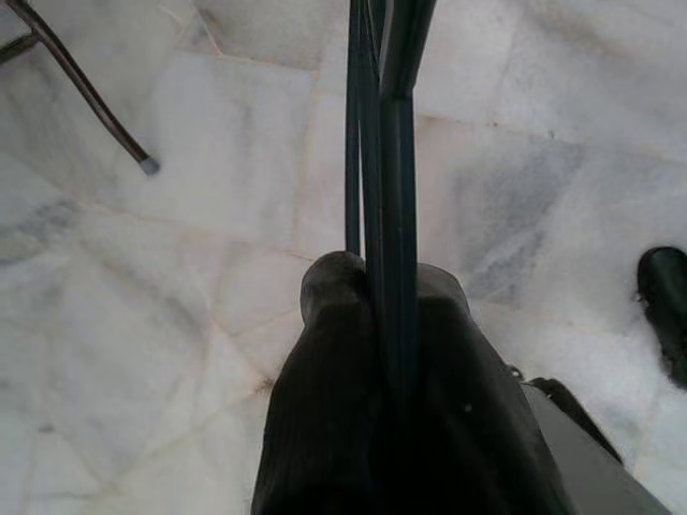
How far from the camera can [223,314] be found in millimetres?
722

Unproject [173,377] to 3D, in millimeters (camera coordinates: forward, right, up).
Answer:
(753, -302, -209)

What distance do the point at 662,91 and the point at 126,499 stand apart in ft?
3.599

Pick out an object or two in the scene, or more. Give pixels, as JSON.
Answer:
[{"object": "dark hanger", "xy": [385, 129]}]

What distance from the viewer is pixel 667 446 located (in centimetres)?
61.0

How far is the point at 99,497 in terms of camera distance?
815 mm

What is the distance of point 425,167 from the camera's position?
64.5 centimetres

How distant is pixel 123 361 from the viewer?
78.2cm

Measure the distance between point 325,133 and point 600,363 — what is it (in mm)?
527

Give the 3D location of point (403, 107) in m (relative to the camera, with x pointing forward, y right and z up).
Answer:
(0.060, 0.008, 0.021)

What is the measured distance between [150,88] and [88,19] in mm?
200

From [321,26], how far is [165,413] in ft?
2.299

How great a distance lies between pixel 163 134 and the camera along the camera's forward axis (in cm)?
73.6

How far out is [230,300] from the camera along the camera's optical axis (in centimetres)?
71.8

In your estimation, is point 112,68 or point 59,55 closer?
point 59,55

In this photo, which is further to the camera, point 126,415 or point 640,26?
point 126,415

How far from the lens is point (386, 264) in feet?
0.205

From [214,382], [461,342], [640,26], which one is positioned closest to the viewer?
[461,342]
